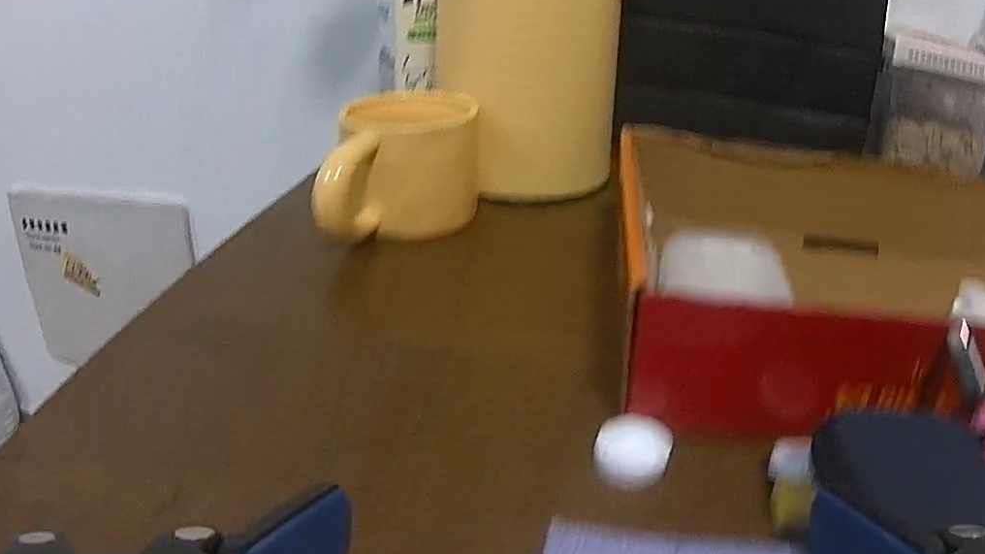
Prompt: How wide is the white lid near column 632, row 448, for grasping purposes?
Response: 3.0 cm

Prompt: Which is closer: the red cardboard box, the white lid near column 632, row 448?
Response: The white lid

